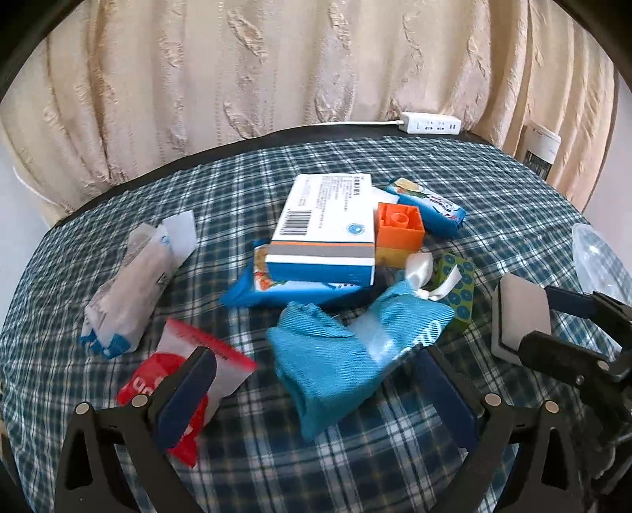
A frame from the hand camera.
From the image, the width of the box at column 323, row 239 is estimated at 2.5 inches.
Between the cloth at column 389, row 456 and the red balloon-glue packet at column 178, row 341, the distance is 5.3 inches.
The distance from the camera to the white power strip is 16.2 inches.
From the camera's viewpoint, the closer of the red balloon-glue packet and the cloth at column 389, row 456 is the cloth.
